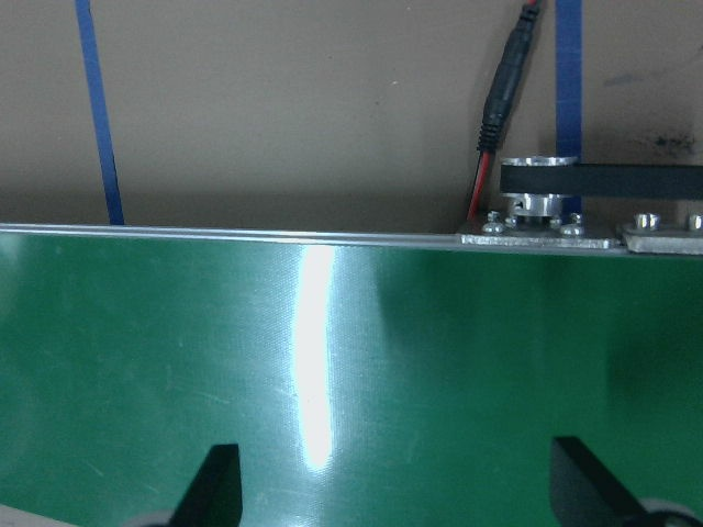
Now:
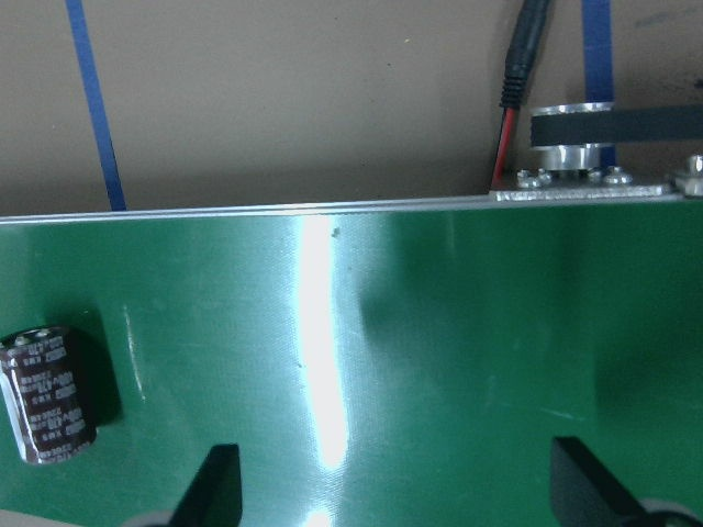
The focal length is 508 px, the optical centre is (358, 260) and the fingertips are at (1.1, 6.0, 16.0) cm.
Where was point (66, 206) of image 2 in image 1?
[65, 215]
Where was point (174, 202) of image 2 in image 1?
[172, 218]
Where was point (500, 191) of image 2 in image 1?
[465, 234]
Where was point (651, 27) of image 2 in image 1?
[618, 87]
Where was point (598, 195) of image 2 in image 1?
[551, 245]
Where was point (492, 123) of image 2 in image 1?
[469, 164]
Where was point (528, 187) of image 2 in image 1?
[491, 232]
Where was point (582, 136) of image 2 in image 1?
[546, 187]
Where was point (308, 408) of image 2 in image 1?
[296, 414]
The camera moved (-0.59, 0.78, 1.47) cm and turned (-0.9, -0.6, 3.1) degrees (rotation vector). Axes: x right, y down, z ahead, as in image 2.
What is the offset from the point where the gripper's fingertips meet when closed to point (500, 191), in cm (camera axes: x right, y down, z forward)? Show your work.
Same point in image 1: (465, 234)
Lens distortion: small
Without the rotation = (465, 234) rotated by (0.9, 0.6, -3.1) degrees = (469, 220)
Parallax in x = 469 - 500 = -31 px
Pixels from centre = 469 - 358 = 111 px
Depth = (focal length * move right - pixels from centre * move ahead) / parallax = (508 * (-0.59) - 111 * 1.47) / (-31) = (-299.72 - 163.17) / (-31) = -462.89 / (-31) = 14.9 cm
Right of the camera = (x - centre x) * depth / focal length = (500 - 358) * 14.9 / 508 = 4.2 cm
Down from the camera = (y - centre y) * depth / focal length = (191 - 260) * 14.9 / 508 = -2.0 cm
Offset = (right, down, depth) - fingertips = (4.2, -2.0, 14.9) - (1.1, 6.0, 16.0) = (3.1, -8.0, -1.1) cm
Would closing now pinch that exact spot? no
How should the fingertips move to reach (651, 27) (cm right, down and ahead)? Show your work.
Same point in image 1: (618, 87)
Lens distortion: small
Without the rotation = (618, 87) rotated by (0.9, 0.6, -3.1) degrees = (616, 63)
Parallax in y = 63 - 27 = 36 px
Pixels from centre = 63 - 260 = -197 px
Depth = (focal length * move down - pixels from centre * move ahead) / parallax = (508 * 0.78 - (-197) * 1.47) / 36 = (396.24 - (-289.59)) / 36 = 685.83 / 36 = 19.1 cm
Right of the camera = (x - centre x) * depth / focal length = (651 - 358) * 19.1 / 508 = 11.0 cm
Down from the camera = (y - centre y) * depth / focal length = (27 - 260) * 19.1 / 508 = -8.8 cm
Offset = (right, down, depth) - fingertips = (11.0, -8.8, 19.1) - (1.1, 6.0, 16.0) = (9.9, -14.8, 3.1) cm
Would closing now pinch that exact spot? no
